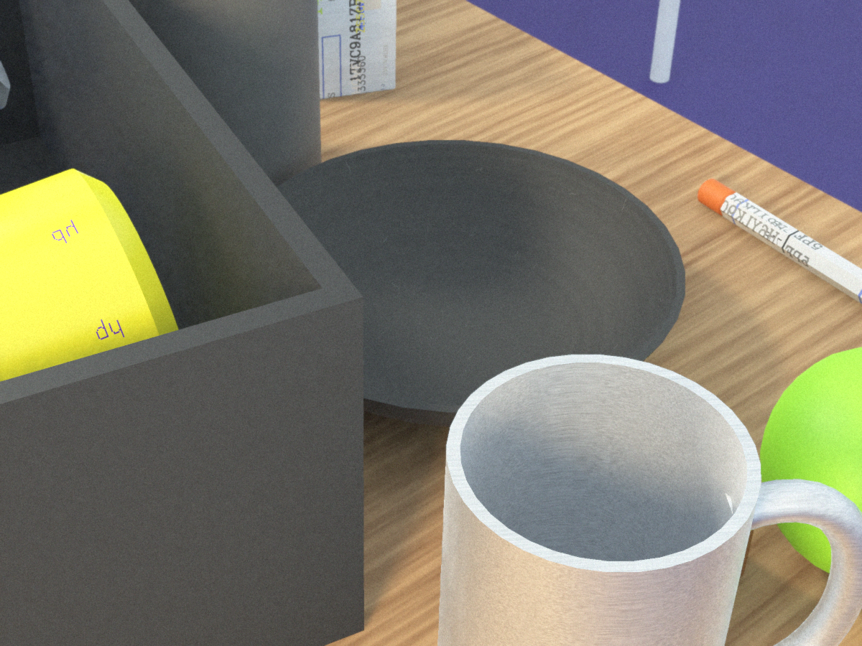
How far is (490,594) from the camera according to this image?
1.068ft

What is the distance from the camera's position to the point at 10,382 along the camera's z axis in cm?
32.8

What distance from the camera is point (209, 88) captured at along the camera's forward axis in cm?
52.4

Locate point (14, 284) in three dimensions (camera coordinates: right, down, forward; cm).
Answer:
(-10.3, -0.9, 37.1)

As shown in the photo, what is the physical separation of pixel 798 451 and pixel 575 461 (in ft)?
0.26

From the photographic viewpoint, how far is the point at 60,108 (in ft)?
1.88

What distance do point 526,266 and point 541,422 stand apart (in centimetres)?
19.7

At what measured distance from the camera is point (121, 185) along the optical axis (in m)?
0.52

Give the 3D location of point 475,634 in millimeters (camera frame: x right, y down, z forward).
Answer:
(10, 70, 338)

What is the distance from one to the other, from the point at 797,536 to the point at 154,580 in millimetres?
181

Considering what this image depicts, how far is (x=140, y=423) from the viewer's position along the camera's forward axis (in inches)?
13.57

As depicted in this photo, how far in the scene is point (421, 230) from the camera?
56.7cm

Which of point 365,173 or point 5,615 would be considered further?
point 365,173

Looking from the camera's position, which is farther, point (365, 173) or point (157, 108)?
point (365, 173)

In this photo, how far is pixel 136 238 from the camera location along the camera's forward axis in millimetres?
386

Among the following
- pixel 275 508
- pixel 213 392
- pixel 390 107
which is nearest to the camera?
pixel 213 392

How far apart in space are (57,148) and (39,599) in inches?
11.00

